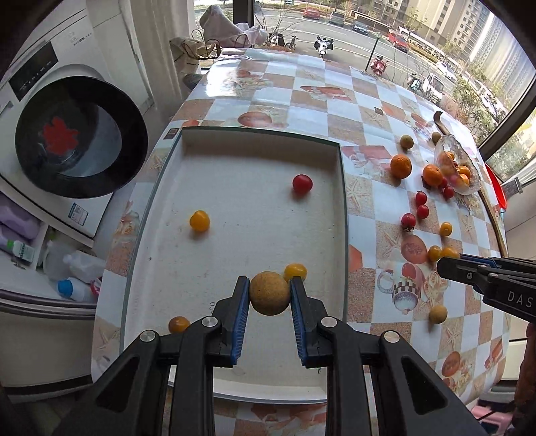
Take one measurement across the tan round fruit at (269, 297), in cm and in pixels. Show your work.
Physical size ≈ 2.5 cm
Edges: (269, 271), (269, 315)
Size in pixels = 315 - 271 = 44 px
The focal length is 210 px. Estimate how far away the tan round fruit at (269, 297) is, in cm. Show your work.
Distance from the camera = focal length · physical size / size in pixels = 210 · 2.5 / 44 = 11.9 cm
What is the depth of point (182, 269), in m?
0.206
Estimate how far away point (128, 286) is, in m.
0.166
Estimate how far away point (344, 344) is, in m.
0.061
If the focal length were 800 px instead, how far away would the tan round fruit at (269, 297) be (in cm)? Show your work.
Distance from the camera = focal length · physical size / size in pixels = 800 · 2.5 / 44 = 45.5 cm
